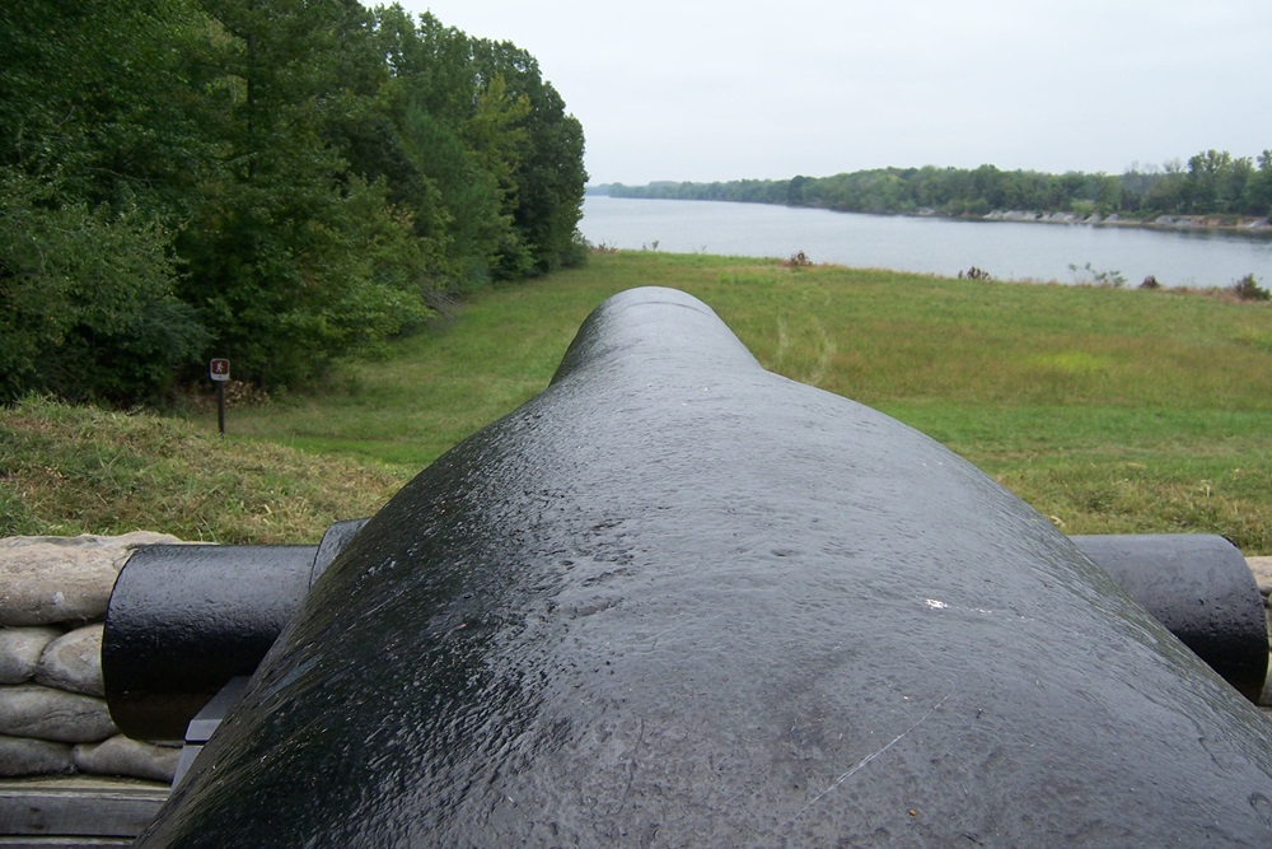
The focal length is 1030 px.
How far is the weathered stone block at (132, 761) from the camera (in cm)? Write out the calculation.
Edges: (72, 750), (177, 762)
Physical size ≈ 31.1 cm
Size in the image = √((177 - 72)² + (762 - 750)²) = 106 px
Depth = focal length × physical size / size in the image = 1030 × 31.1 / 106 = 302.2 cm
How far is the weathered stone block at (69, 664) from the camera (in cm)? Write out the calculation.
Edges: (95, 624), (95, 696)
Physical size ≈ 21.4 cm
Size in the image = 696 - 624 = 72 px
Depth = focal length × physical size / size in the image = 1030 × 21.4 / 72 = 306.1 cm
